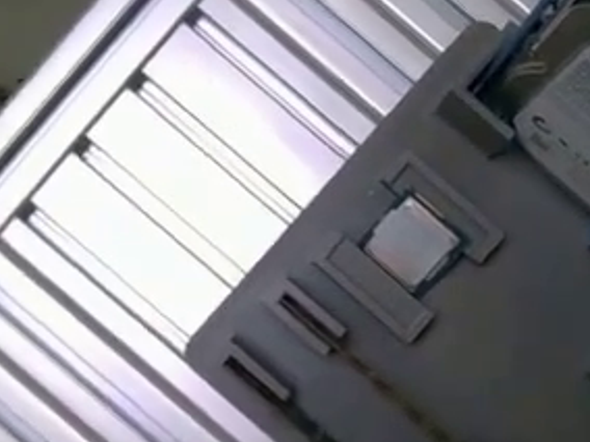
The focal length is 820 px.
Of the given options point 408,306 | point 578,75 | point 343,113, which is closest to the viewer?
point 578,75

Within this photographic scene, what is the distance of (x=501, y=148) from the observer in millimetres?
352

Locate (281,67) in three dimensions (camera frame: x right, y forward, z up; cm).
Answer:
(-0.6, 38.9, 7.0)

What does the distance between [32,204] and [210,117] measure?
0.092 m

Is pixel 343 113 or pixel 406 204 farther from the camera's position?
pixel 343 113

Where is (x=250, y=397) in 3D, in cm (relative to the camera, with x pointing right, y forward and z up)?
(-1.9, 34.5, -7.5)

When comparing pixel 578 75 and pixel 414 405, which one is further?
pixel 414 405

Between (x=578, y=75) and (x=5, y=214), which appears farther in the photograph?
(x=5, y=214)

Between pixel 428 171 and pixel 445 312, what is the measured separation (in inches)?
2.50

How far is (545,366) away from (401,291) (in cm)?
7.5

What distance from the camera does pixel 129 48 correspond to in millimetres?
390

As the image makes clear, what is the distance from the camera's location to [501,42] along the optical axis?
334 millimetres

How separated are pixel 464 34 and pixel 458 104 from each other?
0.053 meters

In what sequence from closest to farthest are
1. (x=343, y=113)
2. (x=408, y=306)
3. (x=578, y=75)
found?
(x=578, y=75) < (x=408, y=306) < (x=343, y=113)

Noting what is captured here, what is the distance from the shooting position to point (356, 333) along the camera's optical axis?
366mm

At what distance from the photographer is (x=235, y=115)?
15.21 inches

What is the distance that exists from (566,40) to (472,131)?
0.311 feet

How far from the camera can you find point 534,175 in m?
0.374

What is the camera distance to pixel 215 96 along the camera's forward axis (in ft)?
1.271

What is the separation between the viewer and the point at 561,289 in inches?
14.52

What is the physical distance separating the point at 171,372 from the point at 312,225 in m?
0.094

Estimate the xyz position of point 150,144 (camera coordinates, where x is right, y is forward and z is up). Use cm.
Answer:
(-6.6, 38.5, 3.4)

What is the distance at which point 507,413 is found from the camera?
36.3 cm
